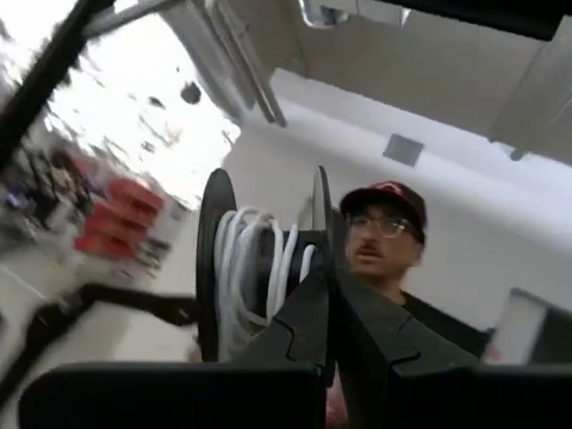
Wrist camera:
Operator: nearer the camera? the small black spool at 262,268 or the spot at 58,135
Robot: the small black spool at 262,268
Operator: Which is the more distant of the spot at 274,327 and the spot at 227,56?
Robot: the spot at 227,56
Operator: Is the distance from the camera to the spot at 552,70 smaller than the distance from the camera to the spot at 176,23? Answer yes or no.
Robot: yes
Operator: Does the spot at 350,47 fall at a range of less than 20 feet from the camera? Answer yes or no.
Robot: yes
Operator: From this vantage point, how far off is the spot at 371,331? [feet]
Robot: approx. 0.2 feet
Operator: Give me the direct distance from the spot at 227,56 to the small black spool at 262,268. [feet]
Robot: approx. 12.2 feet
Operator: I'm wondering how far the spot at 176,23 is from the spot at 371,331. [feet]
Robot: approx. 11.6 feet
